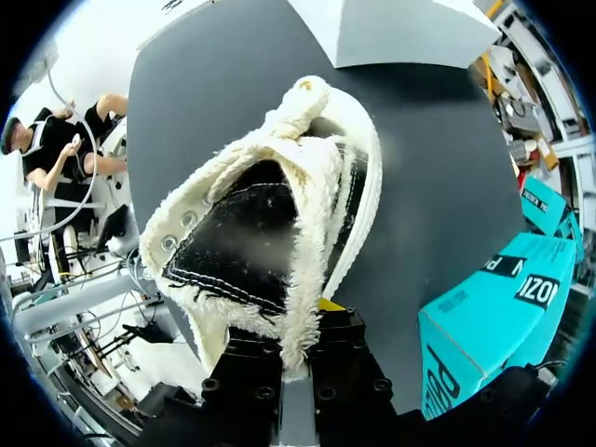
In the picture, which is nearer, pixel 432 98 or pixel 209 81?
pixel 432 98

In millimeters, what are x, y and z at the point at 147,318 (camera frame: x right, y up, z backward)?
(-841, -549, -753)

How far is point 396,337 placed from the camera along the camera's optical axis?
0.222 meters

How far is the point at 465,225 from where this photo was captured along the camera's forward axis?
20.5cm

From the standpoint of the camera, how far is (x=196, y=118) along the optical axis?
23.1 cm

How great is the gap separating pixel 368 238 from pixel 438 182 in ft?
0.406

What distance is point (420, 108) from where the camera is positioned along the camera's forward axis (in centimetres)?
20.1

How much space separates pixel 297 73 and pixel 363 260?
0.261 metres

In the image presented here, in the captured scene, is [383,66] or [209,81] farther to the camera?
[209,81]

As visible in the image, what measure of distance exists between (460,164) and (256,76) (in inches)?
12.42

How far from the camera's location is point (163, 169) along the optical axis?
0.788ft

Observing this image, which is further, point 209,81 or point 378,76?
point 209,81

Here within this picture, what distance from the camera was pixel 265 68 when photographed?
0.714 ft

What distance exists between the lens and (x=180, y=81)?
0.758ft

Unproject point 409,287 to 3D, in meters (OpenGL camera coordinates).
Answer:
(0.145, -0.087, -0.218)

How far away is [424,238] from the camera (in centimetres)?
21.3

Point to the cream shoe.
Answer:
(270, 223)

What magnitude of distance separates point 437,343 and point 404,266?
115 millimetres
